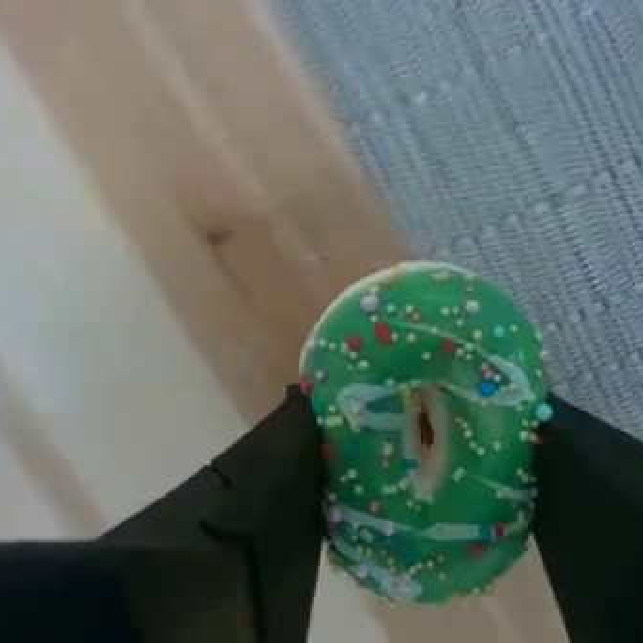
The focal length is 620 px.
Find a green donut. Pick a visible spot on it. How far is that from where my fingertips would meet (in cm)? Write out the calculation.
Where the fingertips would meet: pixel (422, 407), depth ≈ 10.9 cm
Green donut: pixel (421, 358), depth ≈ 8.9 cm
Forward = object depth - fingertip depth = 8.9 - 10.9 = -2.0 cm
Right of the fingertips ≈ -0.2 cm
Down from the fingertips ≈ -1.0 cm
Total distance = √(forward² + right² + down²) = √((-2.0)² + (-0.2)² + (-1.0)²) = 2.2 cm
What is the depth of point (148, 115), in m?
0.103
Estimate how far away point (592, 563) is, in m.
0.077
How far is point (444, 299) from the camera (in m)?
0.091
